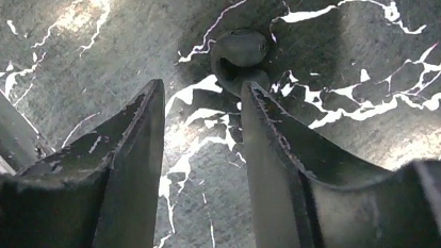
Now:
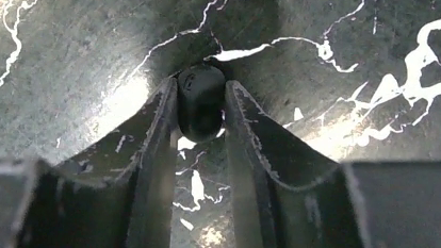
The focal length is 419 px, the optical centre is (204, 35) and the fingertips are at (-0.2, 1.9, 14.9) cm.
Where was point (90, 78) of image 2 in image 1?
[167, 38]
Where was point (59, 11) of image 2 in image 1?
out of view
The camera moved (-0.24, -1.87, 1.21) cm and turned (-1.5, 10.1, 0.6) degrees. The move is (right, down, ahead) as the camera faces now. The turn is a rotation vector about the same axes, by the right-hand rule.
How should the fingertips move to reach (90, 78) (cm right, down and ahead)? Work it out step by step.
In image 1: (167, 38)
Lens distortion: small
Without the rotation = (167, 38) rotated by (1.5, -10.1, -0.6) degrees = (91, 28)
Disparity in y = 28 - 78 = -50 px
Pixels from centre = 28 - 35 = -7 px
Depth = (focal length * move down - pixels from centre * move ahead) / disparity = (419 * (-1.87) - (-7) * 1.21) / (-50) = (-783.53 - (-8.47)) / (-50) = -775.06 / (-50) = 15.5 cm
Right of the camera = (x - centre x) * depth / focal length = (90 - 204) * 15.5 / 419 = -4.2 cm
Down from the camera = (y - centre y) * depth / focal length = (78 - 35) * 15.5 / 419 = 1.6 cm
Offset = (right, down, depth) - fingertips = (-4.2, 1.6, 15.5) - (-0.2, 1.9, 14.9) = (-4.0, -0.3, 0.6) cm
Between the fingers? maybe
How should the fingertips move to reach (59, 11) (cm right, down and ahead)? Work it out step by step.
In image 1: out of view, so can't triangulate
Depth by eye ≈ 14.8 cm
Right of the camera = (x - centre x) * depth / focal length = (59 - 204) * 14.8 / 419 = -5.1 cm
Down from the camera = (y - centre y) * depth / focal length = (11 - 35) * 14.8 / 419 = -0.8 cm
Offset = (right, down, depth) - fingertips = (-5.1, -0.8, 14.8) - (-0.2, 1.9, 14.9) = (-4.9, -2.7, -0.1) cm
Between the fingers? no
